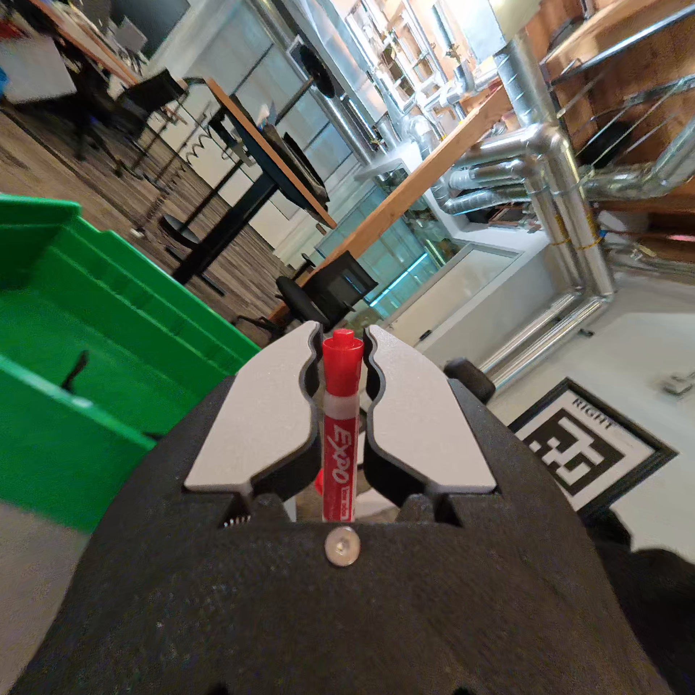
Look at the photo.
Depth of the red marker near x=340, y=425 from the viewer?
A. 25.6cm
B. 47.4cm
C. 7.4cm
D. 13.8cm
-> D
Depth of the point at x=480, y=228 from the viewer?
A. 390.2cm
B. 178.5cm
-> A
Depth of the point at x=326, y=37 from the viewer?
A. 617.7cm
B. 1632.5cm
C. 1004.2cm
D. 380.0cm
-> D
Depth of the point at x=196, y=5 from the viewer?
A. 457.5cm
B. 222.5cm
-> A
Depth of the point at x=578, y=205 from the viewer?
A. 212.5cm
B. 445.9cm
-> A
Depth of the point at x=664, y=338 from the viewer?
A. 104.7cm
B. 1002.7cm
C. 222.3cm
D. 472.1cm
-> C
